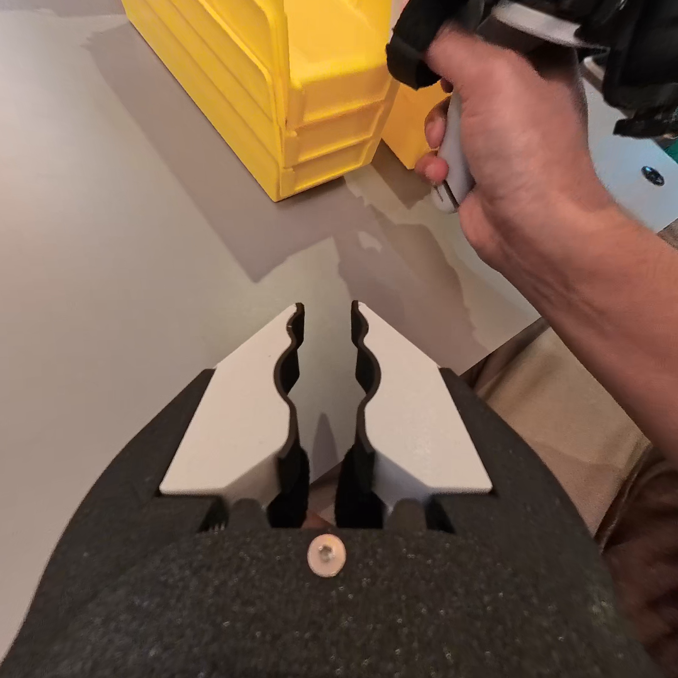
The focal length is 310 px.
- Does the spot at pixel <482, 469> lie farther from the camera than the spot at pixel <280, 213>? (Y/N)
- N
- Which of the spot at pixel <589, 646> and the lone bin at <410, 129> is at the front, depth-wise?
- the spot at pixel <589, 646>
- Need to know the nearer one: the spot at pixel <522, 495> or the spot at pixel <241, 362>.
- the spot at pixel <522, 495>
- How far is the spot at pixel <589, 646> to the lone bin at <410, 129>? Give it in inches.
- approx. 13.7 inches
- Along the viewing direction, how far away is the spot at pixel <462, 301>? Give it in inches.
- approx. 10.9 inches
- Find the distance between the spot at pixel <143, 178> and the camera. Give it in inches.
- approx. 9.7 inches
